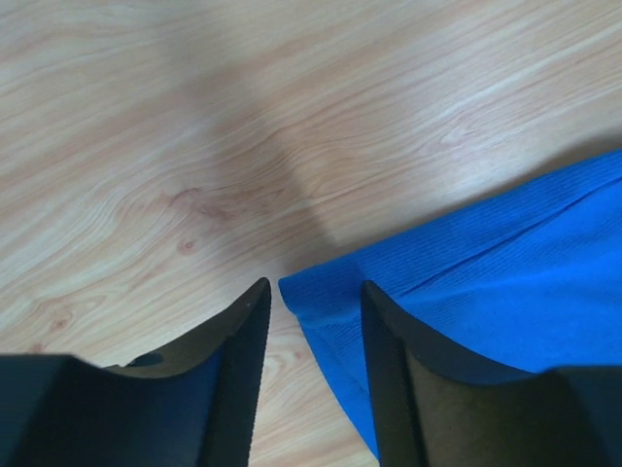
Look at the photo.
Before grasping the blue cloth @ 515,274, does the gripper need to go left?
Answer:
No.
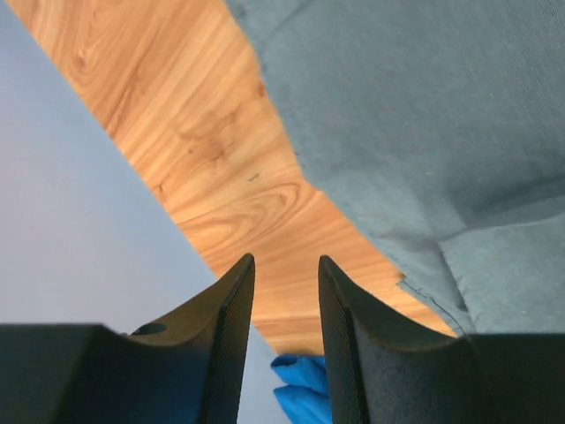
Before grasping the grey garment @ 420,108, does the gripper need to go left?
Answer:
No.
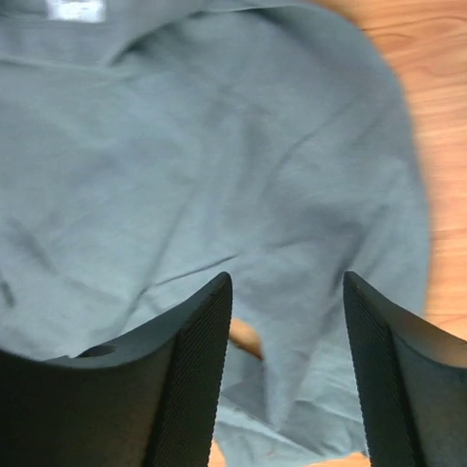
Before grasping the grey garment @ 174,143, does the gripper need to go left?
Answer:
Yes.
